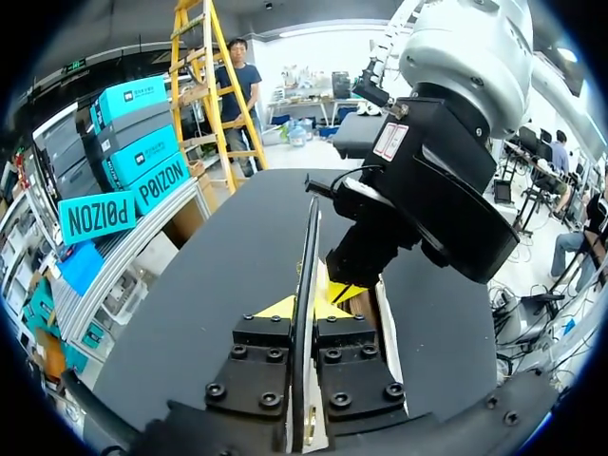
distance between point [342, 106] and point [347, 84] (centimeters) ... 59
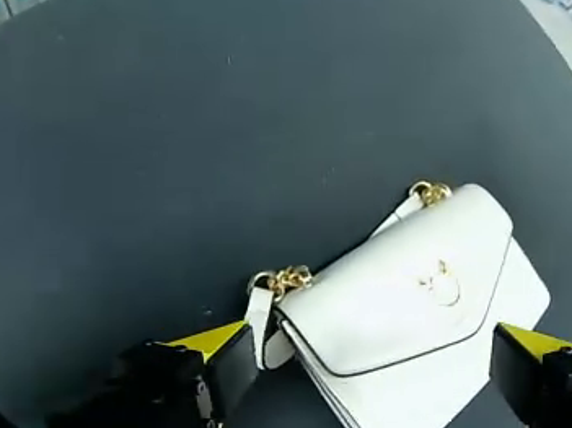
distance between point [409, 393] and point [385, 33] (centimeters) ... 38
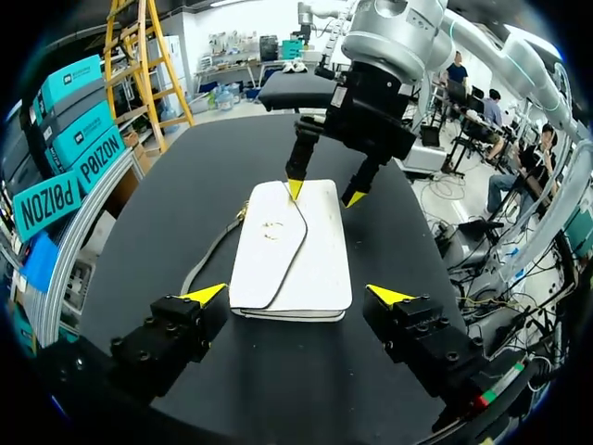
distance between point [461, 204] and point [296, 365] (centimeters) ... 211
